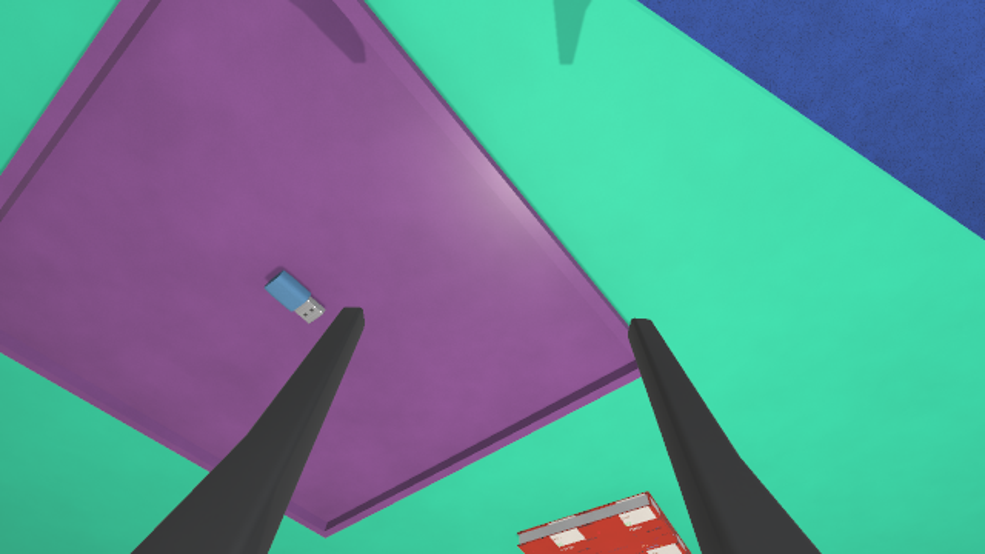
- closer to fingertips, the spot at pixel (225,137) vs the tray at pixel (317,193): The tray
- end-effector offset to the spot at pixel (422,439): Left by 5 centimeters, down by 20 centimeters, forward by 12 centimeters
- planar fingertip move to the spot at pixel (834,348): Right by 20 centimeters, down by 11 centimeters
- the spot at pixel (834,348) along-axis distance ahead of gripper: 13 centimeters
- the plug side relative to gripper (left/right): Left
- TCP to the plug along tool axis: 11 centimeters
